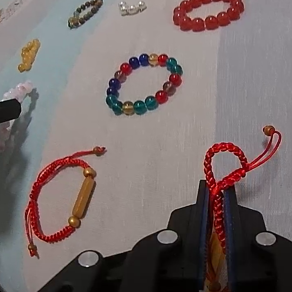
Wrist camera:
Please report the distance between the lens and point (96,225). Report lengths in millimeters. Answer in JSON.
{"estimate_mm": 167}
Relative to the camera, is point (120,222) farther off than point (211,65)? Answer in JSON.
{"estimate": false}
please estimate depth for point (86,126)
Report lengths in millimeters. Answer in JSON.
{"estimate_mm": 211}
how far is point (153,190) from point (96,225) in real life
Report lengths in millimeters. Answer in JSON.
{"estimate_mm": 48}
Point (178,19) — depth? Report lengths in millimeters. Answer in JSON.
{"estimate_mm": 237}
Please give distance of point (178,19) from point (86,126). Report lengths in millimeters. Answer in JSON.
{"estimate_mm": 142}
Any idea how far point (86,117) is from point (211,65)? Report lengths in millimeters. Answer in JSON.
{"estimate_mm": 117}
